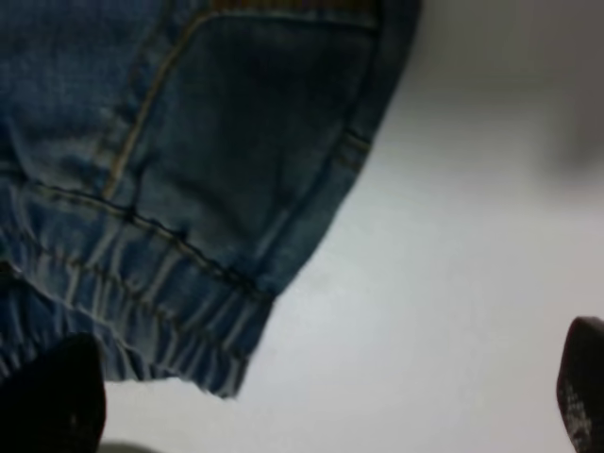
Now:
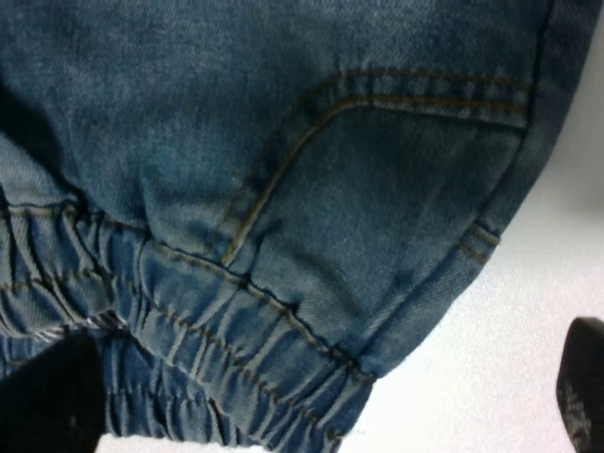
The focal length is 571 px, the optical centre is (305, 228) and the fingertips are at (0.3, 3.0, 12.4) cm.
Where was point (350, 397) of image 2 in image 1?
[250, 317]
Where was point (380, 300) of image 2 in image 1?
[266, 219]
